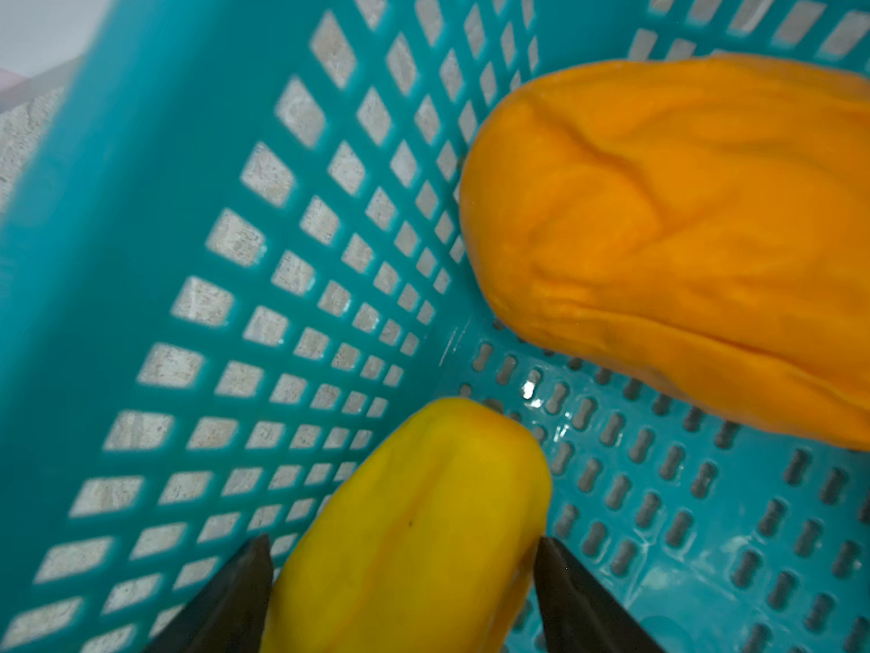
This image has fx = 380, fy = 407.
Would the centre of the photo get closer to the basket @ (164, 307) if the basket @ (164, 307) were nudged slightly leftward? -> no
Are both of these false from the camera's view: 'the plump orange mango @ (710, 214) is right of the gripper' and 'the gripper is left of the plump orange mango @ (710, 214)'? -> no
